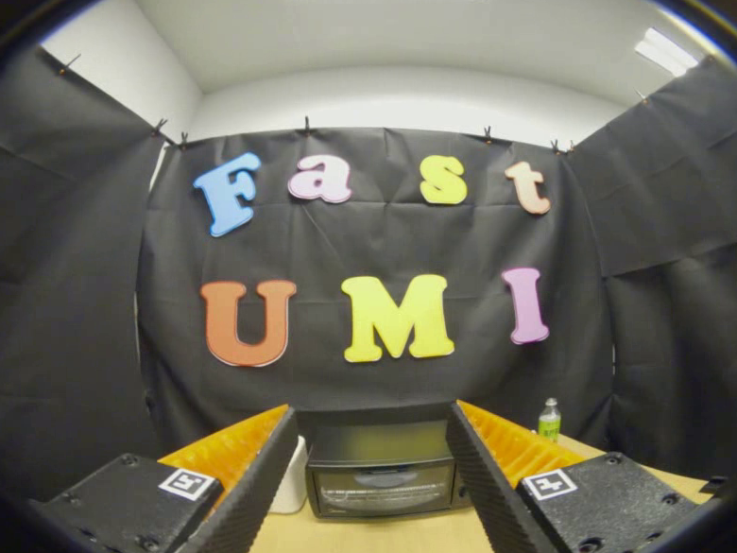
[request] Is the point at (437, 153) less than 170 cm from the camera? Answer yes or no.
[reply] yes
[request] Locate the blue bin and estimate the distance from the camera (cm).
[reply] no blue bin visible
